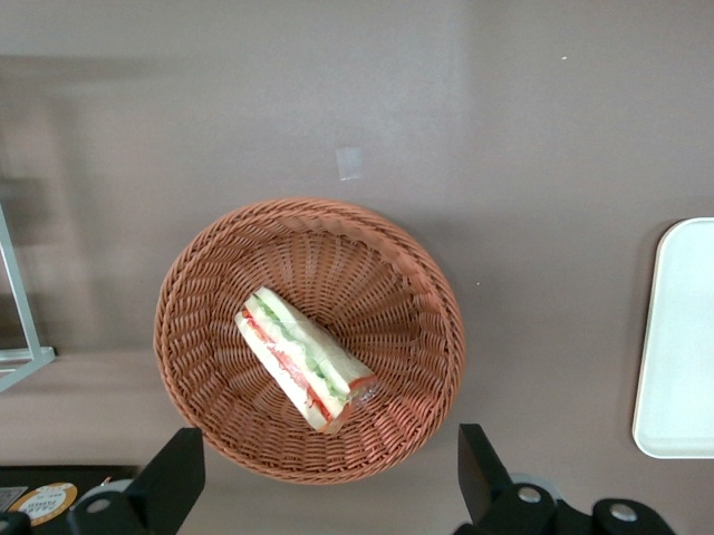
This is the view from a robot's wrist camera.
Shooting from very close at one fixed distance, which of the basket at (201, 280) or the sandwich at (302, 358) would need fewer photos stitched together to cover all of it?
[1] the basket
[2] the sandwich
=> 2
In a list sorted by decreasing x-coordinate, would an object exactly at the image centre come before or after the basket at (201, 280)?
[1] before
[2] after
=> 1
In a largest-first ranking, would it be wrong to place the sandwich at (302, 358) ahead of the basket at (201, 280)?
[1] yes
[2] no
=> 1
